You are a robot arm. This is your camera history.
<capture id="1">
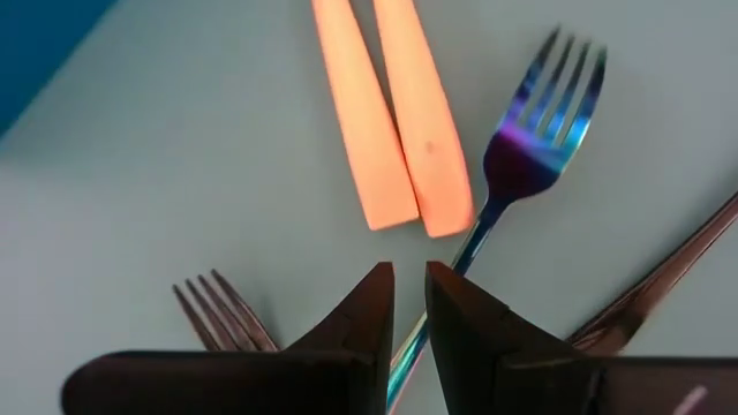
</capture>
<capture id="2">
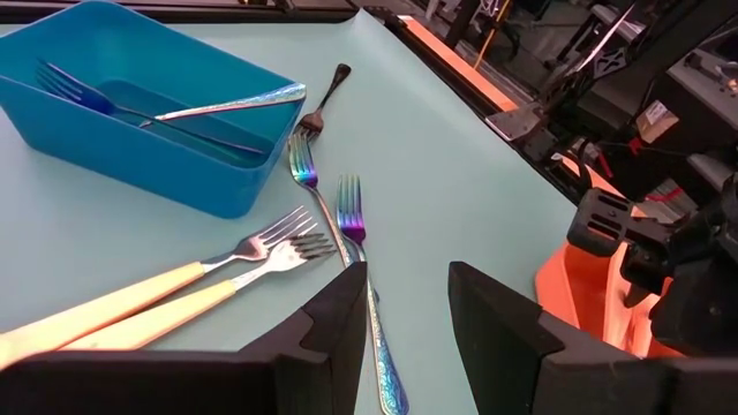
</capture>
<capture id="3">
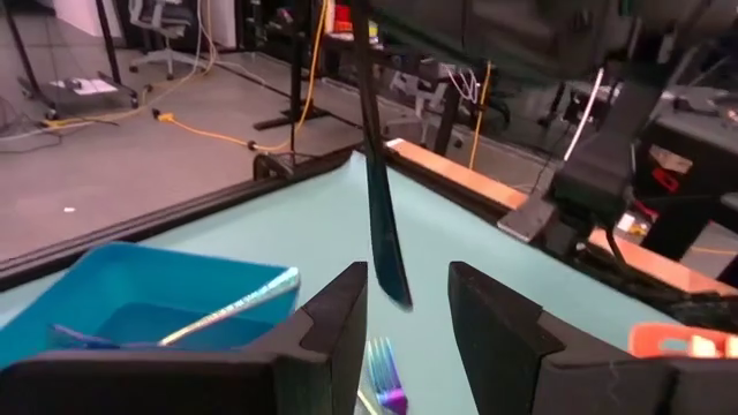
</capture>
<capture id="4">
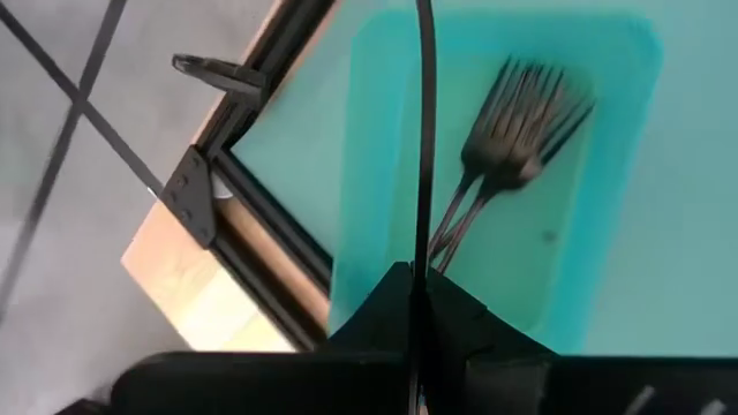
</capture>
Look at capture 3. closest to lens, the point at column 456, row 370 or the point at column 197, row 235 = point at column 456, row 370
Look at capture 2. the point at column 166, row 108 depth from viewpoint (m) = 0.342
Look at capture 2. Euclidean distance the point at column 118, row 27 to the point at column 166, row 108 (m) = 0.072
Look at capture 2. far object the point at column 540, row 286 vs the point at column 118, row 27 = point at column 540, row 286
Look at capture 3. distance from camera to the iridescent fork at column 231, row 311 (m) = 0.314
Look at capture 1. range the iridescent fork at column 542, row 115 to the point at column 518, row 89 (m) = 0.013
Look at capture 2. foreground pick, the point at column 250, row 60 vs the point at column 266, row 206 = point at column 266, row 206
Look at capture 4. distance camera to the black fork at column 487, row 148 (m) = 0.221
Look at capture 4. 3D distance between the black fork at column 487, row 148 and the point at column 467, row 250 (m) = 0.068
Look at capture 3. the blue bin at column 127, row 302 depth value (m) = 0.359
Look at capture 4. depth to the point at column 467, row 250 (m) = 0.244
